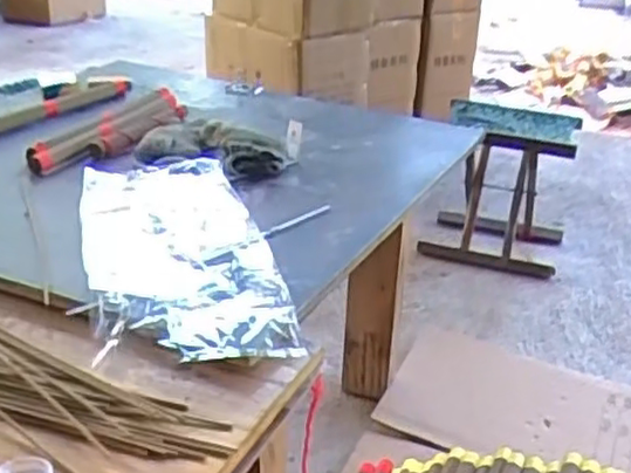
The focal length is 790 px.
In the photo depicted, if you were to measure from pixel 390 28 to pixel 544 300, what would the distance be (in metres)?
0.84

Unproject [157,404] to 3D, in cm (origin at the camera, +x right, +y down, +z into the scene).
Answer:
(-11.8, 12.6, 59.4)

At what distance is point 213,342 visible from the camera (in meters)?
0.64

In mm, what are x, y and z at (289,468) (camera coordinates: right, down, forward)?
(-36, 328, 1113)

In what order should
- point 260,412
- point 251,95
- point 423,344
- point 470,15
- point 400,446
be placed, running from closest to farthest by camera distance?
point 260,412 → point 400,446 → point 251,95 → point 423,344 → point 470,15

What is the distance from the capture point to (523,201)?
5.565 feet

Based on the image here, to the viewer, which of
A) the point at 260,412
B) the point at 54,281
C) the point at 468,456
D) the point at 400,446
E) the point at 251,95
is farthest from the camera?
the point at 251,95

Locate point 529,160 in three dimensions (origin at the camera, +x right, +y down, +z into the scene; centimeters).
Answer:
(45.4, -16.0, 165.0)

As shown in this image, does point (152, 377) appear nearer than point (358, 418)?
Yes

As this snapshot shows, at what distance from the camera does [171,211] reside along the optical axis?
0.83 m

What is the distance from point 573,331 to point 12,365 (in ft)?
3.64

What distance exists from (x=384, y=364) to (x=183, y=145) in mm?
496

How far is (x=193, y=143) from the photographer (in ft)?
3.32

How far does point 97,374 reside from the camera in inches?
24.49

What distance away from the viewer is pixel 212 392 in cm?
61.0

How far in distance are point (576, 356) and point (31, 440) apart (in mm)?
1073

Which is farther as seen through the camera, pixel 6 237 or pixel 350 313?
pixel 350 313

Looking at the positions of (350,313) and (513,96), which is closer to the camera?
(350,313)

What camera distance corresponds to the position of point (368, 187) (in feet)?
3.15

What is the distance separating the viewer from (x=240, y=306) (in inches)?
26.89

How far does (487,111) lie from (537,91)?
3.542ft

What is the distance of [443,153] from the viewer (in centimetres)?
102.7

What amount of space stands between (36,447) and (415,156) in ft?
2.12
